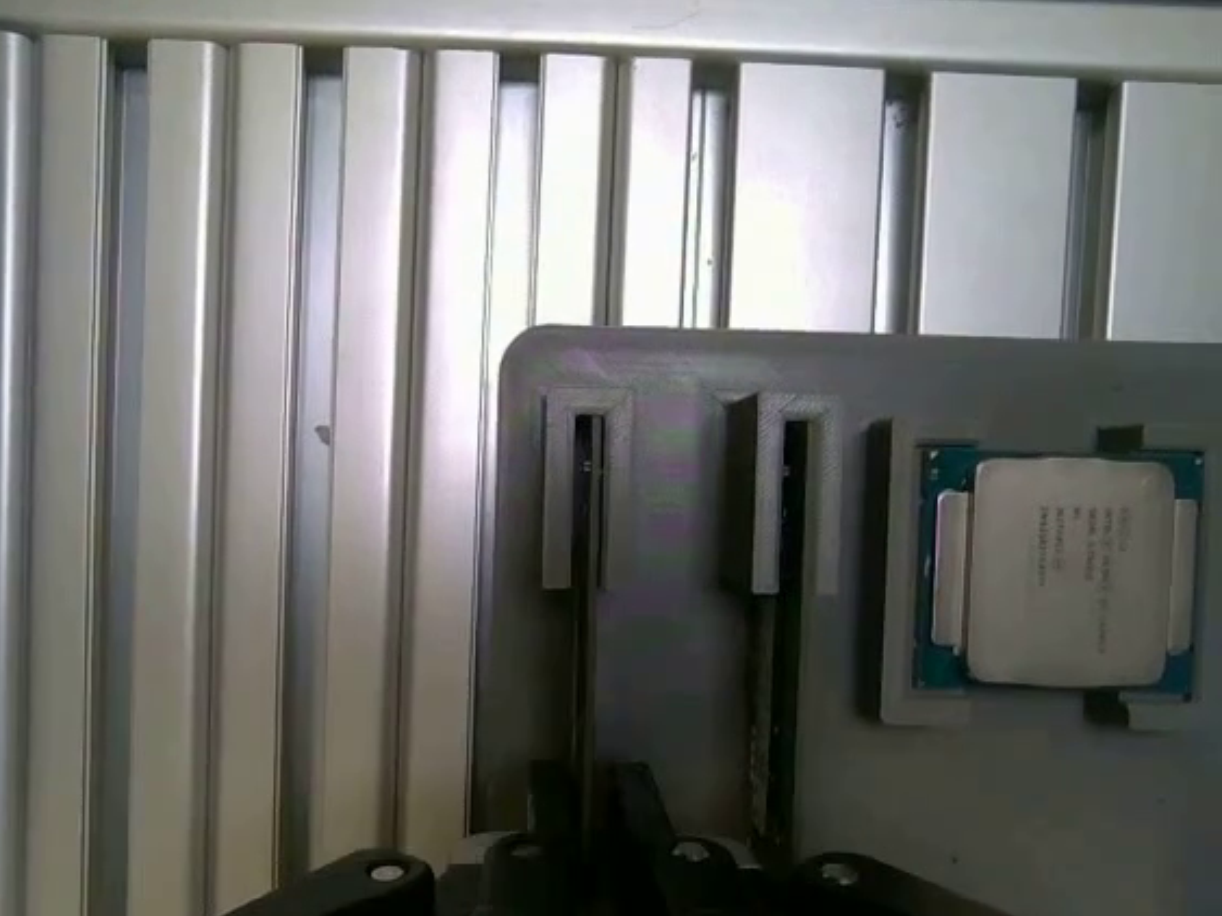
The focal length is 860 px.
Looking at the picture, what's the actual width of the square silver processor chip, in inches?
Around 1.5 inches

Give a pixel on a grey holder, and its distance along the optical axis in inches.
(1049, 845), 6.7 inches

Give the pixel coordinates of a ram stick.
(582, 563)

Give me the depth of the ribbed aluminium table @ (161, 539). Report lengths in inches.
Around 7.1 inches

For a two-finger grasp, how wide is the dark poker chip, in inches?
Dark poker chip not found

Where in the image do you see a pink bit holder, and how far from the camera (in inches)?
Not in frame

